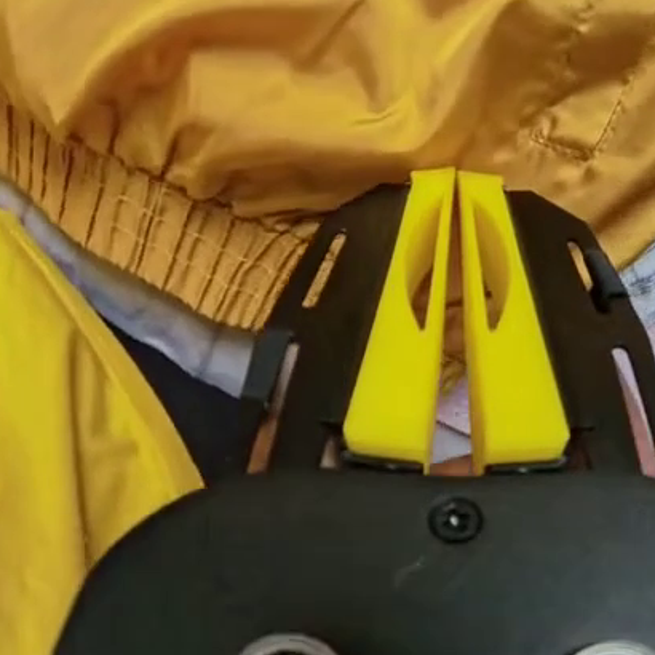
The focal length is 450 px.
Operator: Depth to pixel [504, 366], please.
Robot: 2.8 in
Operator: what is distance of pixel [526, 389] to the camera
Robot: 2.7 in
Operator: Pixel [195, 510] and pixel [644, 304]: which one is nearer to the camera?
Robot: Pixel [195, 510]
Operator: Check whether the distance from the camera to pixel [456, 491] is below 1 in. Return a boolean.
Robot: False
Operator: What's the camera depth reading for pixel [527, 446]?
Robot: 2.5 in
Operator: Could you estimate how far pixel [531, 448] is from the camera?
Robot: 2.5 in
